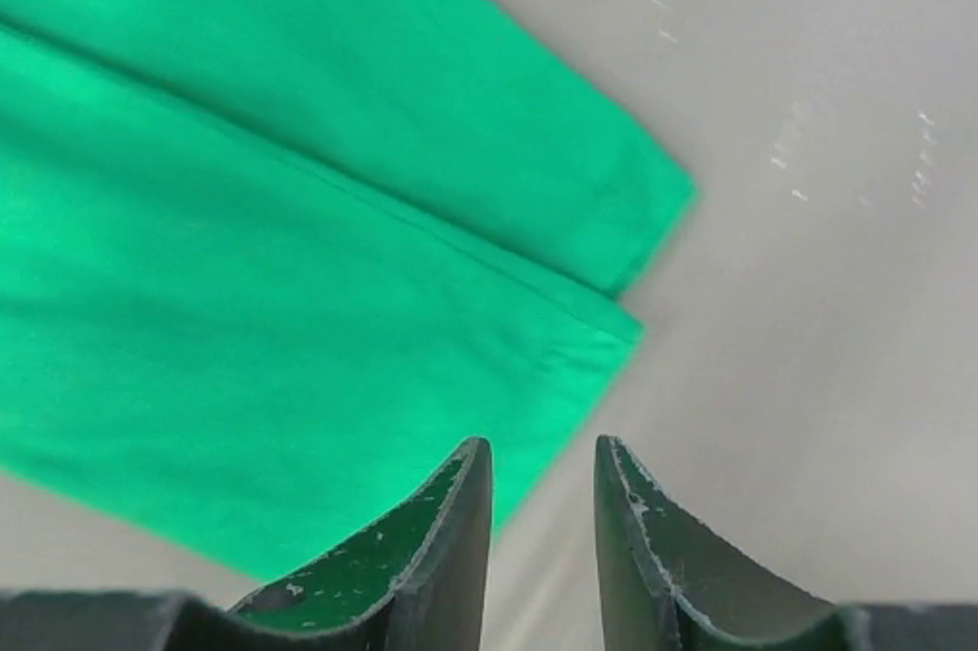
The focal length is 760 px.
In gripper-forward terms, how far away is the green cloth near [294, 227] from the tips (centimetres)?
Roughly 7.6 centimetres
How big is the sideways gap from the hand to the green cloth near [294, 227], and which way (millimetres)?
68 millimetres left
